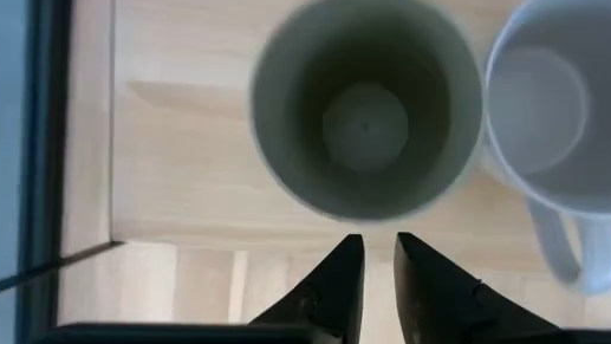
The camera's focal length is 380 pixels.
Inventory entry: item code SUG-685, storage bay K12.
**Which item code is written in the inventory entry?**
The item code in the entry is SUG-685.

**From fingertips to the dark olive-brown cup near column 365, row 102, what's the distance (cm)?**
14.8 centimetres

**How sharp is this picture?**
The picture is rather soft and blurry.

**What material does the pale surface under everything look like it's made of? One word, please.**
Wood

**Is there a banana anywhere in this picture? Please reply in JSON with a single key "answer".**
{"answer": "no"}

